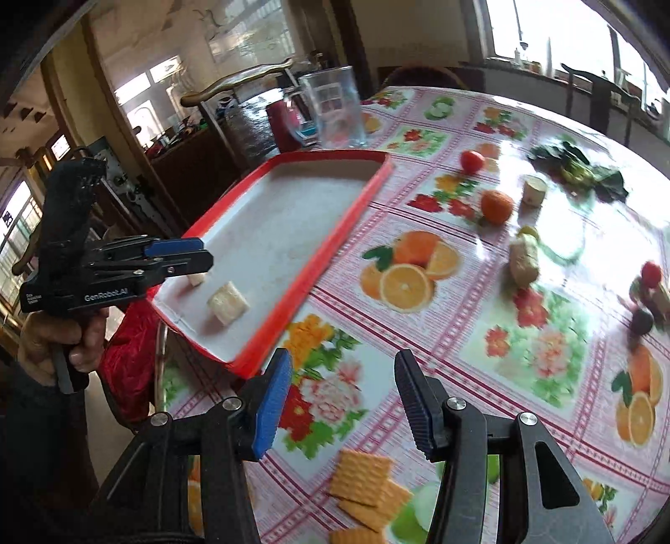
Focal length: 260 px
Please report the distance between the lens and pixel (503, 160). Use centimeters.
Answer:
28.7 centimeters
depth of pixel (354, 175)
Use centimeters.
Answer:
32.2 centimeters
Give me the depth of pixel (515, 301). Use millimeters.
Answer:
168 millimeters
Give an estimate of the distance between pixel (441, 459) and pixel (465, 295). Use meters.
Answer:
0.147 meters
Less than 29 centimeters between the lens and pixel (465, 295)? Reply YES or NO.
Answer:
YES
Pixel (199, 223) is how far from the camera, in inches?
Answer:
11.9 inches
